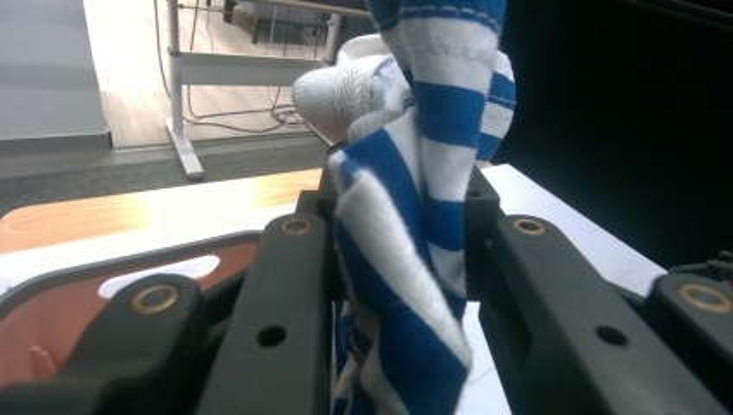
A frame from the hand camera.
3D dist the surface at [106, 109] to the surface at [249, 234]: 78in
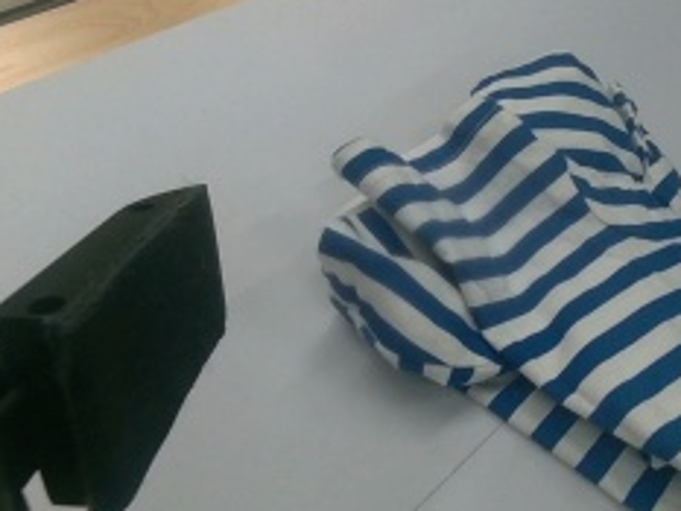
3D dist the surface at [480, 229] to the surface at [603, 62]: 7in
